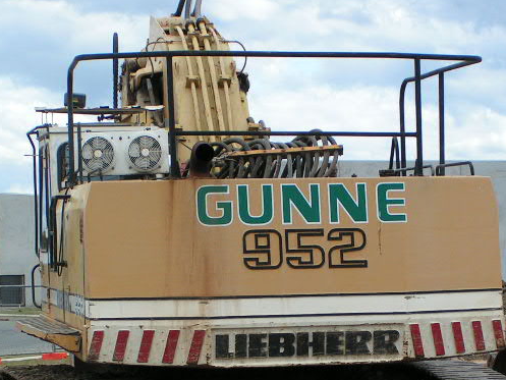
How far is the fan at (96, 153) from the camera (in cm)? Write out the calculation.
Edges: (98, 136), (98, 174)
Actual size ≈ 31.4 cm
Apparent size = 174 − 136 = 38 px
Focal length ≈ 2230 px
Depth = focal length × actual size ÷ apparent size = 2230 × 31.4 ÷ 38 = 1842.7 cm
